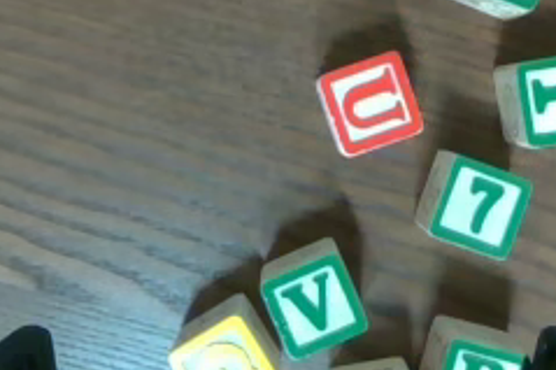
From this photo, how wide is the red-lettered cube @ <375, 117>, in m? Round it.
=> 0.03 metres or so.
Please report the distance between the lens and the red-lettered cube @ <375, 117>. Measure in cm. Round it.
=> Approximately 27 centimetres.
